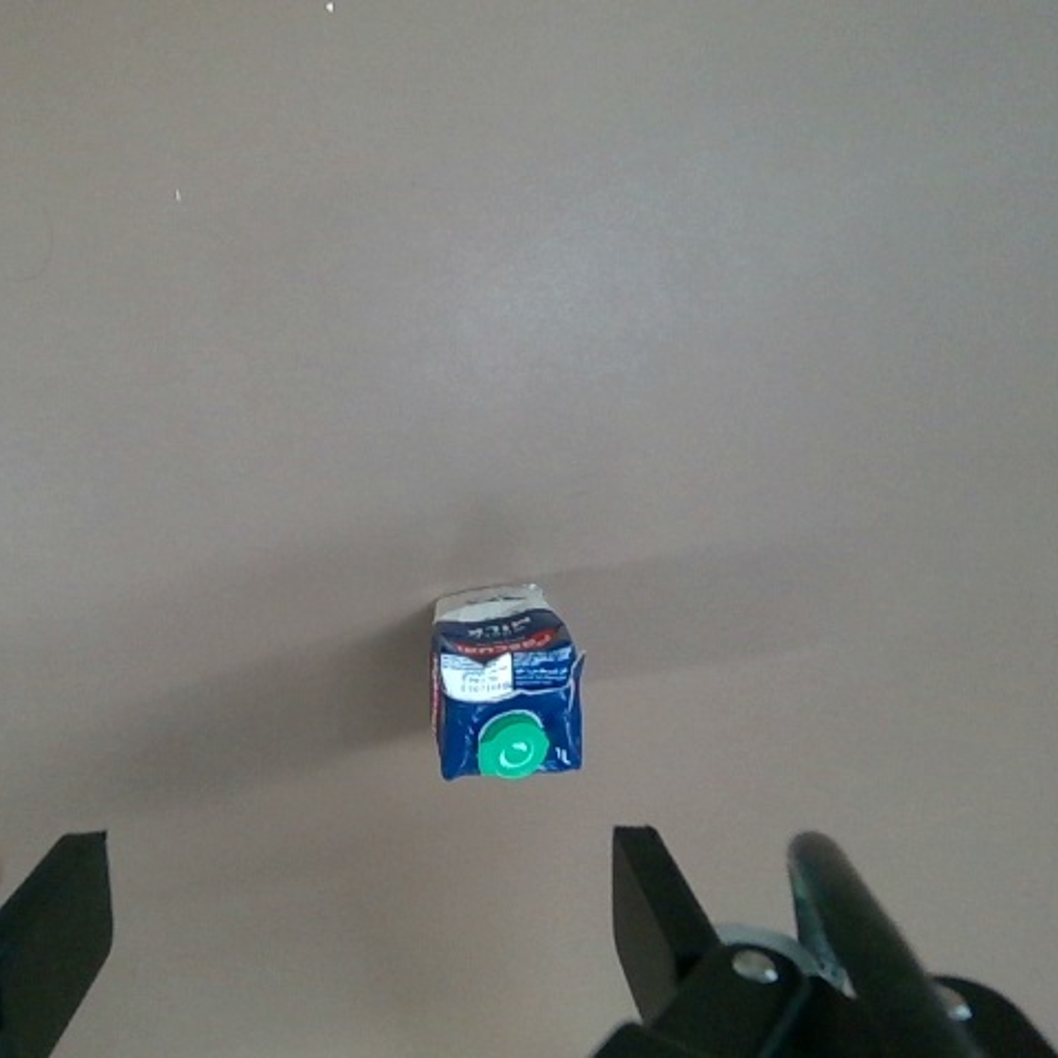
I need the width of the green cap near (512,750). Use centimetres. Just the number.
3.3
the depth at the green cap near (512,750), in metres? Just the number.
0.408
